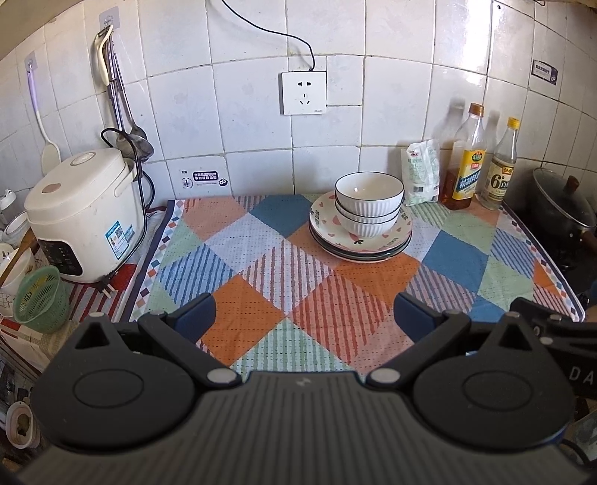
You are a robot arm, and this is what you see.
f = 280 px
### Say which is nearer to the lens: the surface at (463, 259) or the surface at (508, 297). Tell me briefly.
the surface at (508, 297)

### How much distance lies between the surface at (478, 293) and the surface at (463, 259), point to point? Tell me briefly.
8.4 centimetres or so.

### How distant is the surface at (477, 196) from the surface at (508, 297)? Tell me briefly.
Best guess: 34.5 centimetres.

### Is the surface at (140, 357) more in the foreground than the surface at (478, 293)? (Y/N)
Y.

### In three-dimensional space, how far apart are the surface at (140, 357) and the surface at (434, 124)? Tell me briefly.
approx 65.4 centimetres

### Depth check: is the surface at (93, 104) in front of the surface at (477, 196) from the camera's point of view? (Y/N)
Y.

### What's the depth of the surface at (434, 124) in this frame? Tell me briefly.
The camera is 54.6 centimetres from the surface at (434, 124).

